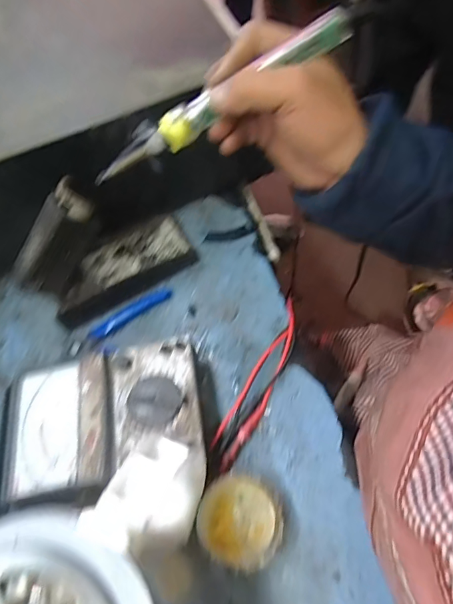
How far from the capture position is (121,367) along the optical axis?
39.1 centimetres

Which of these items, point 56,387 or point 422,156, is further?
point 56,387

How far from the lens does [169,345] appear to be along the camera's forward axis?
1.283 ft

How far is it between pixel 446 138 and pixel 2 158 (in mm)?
389

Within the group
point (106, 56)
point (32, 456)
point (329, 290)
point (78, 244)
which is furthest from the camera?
point (329, 290)

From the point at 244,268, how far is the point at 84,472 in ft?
0.801

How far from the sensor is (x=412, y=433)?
249 mm

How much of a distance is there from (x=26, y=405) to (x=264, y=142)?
0.305m

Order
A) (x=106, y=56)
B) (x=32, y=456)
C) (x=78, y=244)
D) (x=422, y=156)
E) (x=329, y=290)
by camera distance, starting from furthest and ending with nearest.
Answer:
(x=329, y=290) > (x=106, y=56) > (x=78, y=244) > (x=32, y=456) > (x=422, y=156)

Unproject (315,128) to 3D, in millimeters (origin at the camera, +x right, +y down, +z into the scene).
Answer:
(62, -120, 299)

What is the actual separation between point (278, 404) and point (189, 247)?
20.1 centimetres

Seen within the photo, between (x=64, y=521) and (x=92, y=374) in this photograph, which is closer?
(x=64, y=521)

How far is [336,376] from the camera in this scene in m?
0.625

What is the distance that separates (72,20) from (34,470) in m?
0.507

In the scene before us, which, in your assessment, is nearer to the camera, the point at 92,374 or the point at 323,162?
the point at 323,162

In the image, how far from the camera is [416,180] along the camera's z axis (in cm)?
31.6

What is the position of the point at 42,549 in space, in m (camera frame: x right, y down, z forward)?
(-0.091, 0.122, 0.221)

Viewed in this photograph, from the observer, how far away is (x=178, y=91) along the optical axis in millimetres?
417

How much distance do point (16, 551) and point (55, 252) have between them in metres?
0.252

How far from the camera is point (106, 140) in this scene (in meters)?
0.424

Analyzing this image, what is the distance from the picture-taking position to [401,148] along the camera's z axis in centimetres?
31.2

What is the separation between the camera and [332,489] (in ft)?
1.120

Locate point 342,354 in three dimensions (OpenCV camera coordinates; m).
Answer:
(0.184, 0.083, 0.687)
